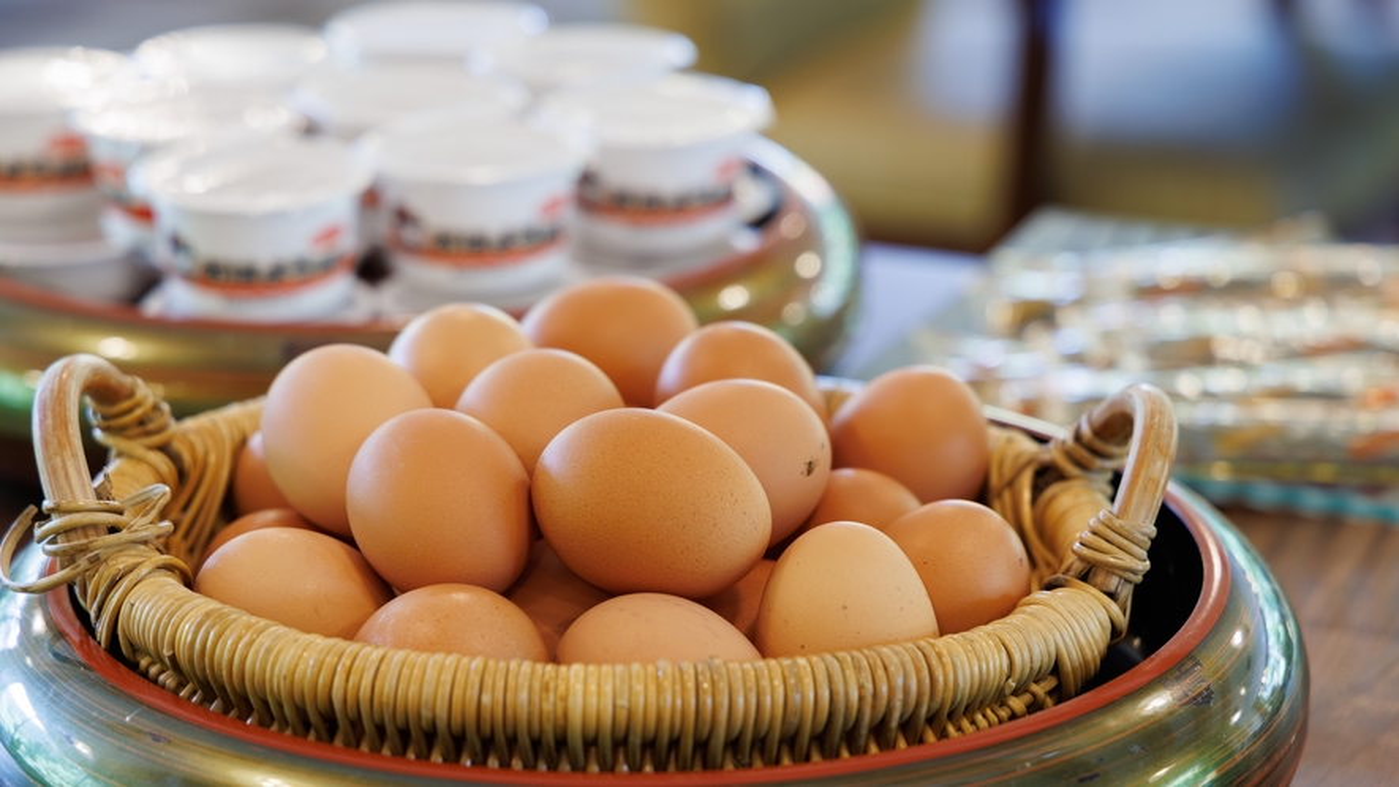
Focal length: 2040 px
How wide does the egg located at (650, 506) measure? Measure in cm. Round it.
5

how wide would u say the white cup located at (661, 160) is
Measure in cm. Round it.
8

Compare the depth of the white cup located at (661, 160) and the basket handle located at (1134, 495). Which is farther?
white cup

